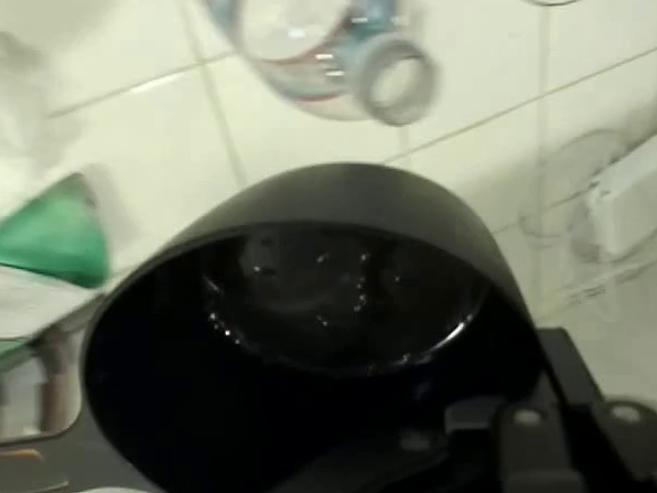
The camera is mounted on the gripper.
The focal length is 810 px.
Between the surface at <149, 248> and the surface at <20, 178>, the distance is 4.4 in.
The estimated depth of the surface at <637, 121> from the camera is 25.2 in.
The surface at <167, 149> is at a depth of 18.4 in.
The surface at <571, 95> has a depth from the camera of 23.1 in.
Along the camera's viewing axis, the surface at <20, 178> is 15.9 in out.
The range from the camera to the surface at <25, 137> is 15.5 in.
From the lens, the surface at <118, 206> is about 18.7 in away.
The surface at <149, 248> has a depth from the camera of 19.8 in.
